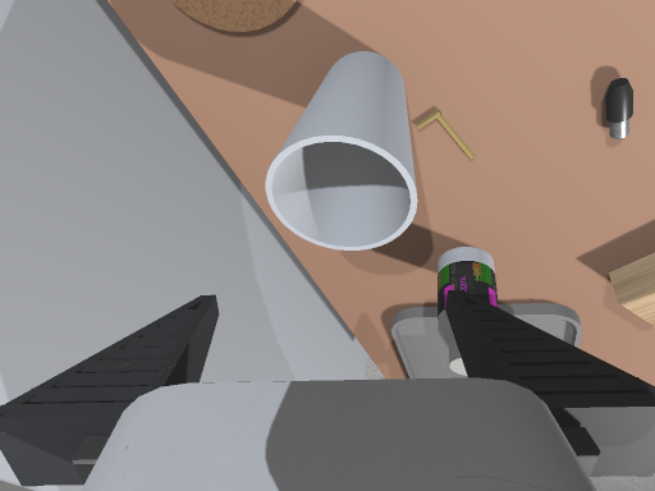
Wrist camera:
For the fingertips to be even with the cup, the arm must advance five inches.
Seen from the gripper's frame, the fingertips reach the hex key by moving three inches right, one inch up and six inches forward.
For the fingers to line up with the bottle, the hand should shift four inches right.
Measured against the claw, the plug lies right.
